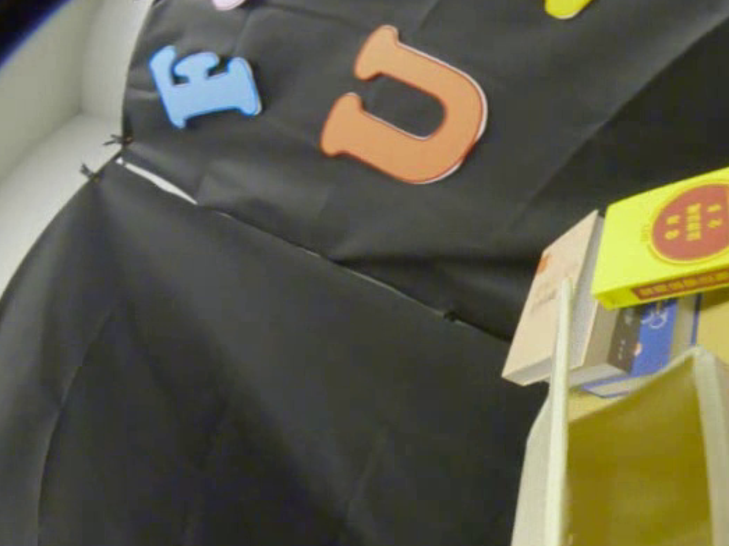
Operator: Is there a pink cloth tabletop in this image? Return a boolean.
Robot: false
Operator: Find a black cloth wall. Give the pixel, then the depth in millimeters. (Use "not visible" if it's out of view.)
Robot: (244,411), 931 millimetres
